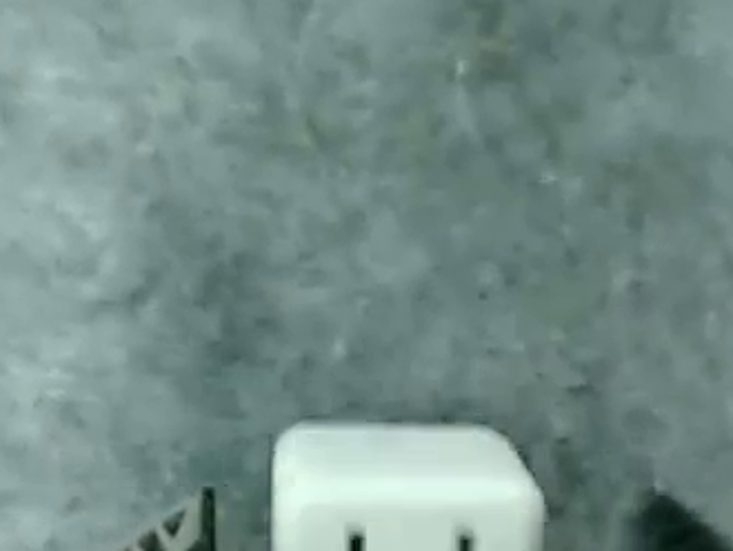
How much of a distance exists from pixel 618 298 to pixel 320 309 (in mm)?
34

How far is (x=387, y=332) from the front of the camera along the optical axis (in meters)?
0.11

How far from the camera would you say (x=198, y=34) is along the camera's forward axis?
0.350 ft

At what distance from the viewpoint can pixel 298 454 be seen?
0.343 feet

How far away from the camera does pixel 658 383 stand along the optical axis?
120mm

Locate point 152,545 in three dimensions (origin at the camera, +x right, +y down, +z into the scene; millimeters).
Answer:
(-24, 30, 111)

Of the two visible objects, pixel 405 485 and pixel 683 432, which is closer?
pixel 405 485

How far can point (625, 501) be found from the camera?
0.12 meters

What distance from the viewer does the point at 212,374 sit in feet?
0.37

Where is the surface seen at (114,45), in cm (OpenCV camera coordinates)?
(-2.6, -2.4, 10.6)

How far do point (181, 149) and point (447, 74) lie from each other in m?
0.03

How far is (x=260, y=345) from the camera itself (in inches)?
4.43

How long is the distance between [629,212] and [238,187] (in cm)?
4.4

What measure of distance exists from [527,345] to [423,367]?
0.01 metres

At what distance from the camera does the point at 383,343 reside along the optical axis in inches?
4.50

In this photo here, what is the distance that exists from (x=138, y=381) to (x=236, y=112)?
0.03 meters

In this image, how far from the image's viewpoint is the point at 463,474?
10.1 cm

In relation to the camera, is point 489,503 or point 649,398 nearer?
point 489,503

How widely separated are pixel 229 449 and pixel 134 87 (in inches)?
1.62

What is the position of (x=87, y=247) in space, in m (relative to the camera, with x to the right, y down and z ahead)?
(-0.030, -0.003, 0.109)

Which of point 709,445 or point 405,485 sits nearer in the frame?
point 405,485
